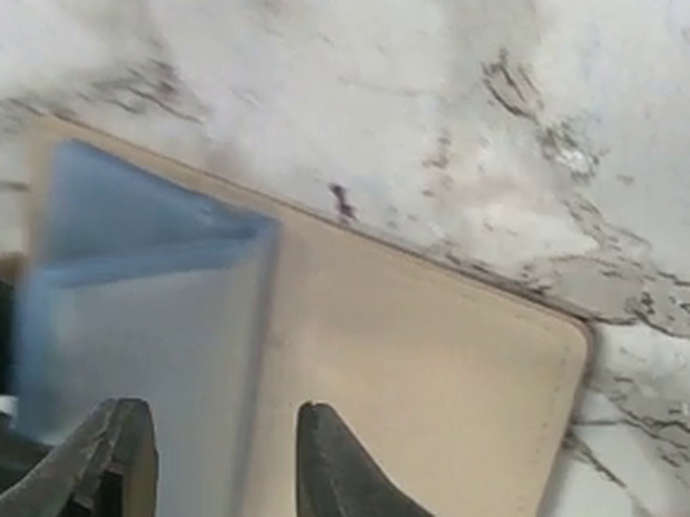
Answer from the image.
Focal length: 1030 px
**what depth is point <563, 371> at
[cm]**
~21.1 centimeters.

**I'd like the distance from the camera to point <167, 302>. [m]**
~0.222 meters.

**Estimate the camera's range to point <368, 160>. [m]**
~0.224 meters.

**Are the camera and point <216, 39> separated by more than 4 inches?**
Yes.

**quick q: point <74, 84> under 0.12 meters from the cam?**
No.

